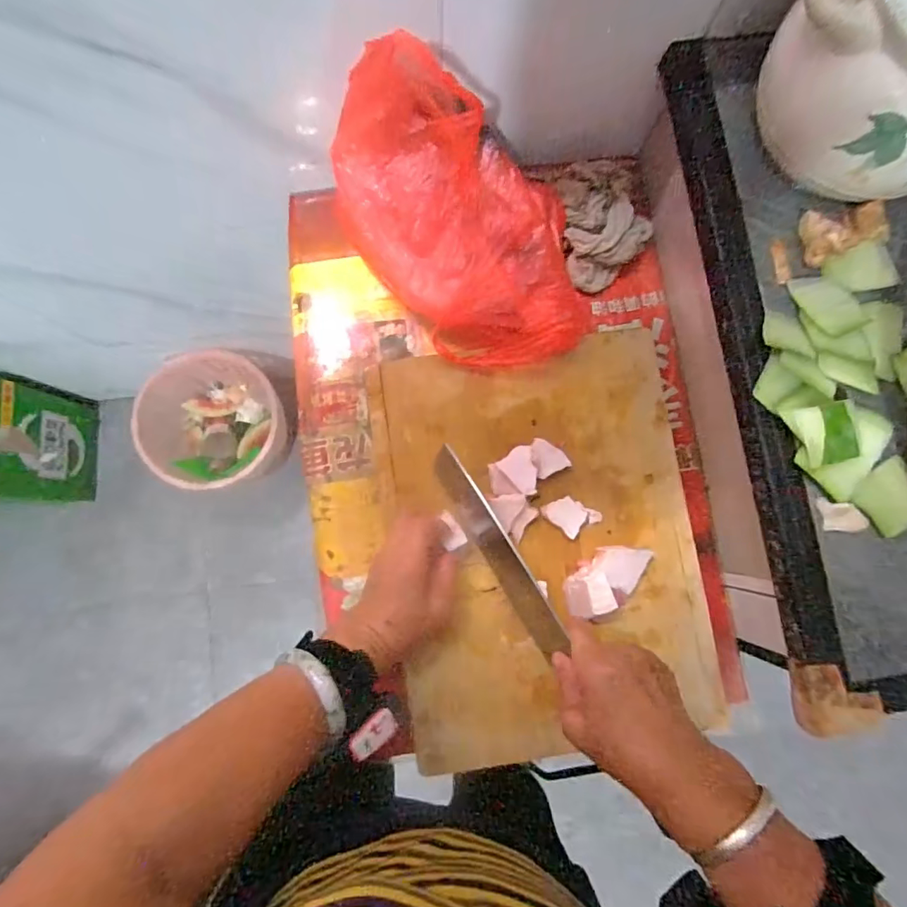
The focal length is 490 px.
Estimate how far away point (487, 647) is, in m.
0.452
